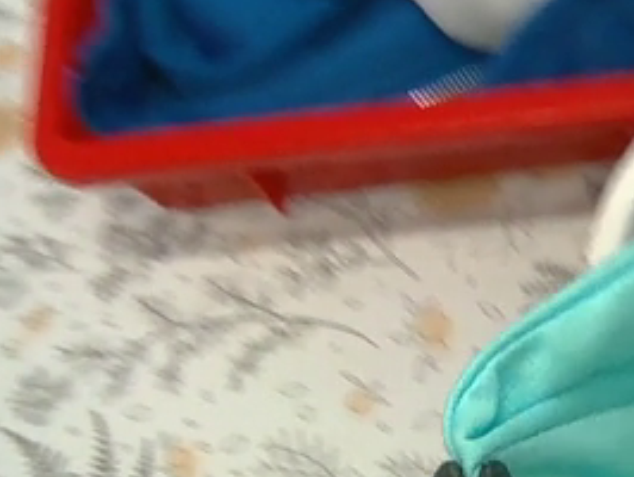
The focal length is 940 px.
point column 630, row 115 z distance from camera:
298 mm
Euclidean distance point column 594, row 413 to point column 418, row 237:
237 mm
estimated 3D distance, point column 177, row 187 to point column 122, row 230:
49 mm
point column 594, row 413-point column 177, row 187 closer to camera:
point column 594, row 413
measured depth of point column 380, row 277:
388 mm
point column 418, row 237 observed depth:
390 mm
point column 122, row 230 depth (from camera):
434 mm
